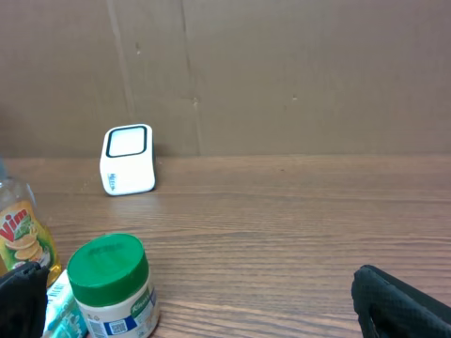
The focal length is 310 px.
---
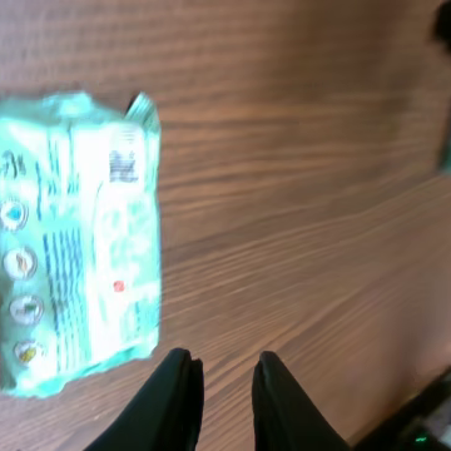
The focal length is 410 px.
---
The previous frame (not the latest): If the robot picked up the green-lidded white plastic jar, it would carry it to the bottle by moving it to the left in the frame.
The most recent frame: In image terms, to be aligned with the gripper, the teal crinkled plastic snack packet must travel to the right.
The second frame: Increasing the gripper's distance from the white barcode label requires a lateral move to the right.
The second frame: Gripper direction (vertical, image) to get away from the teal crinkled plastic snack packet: down.
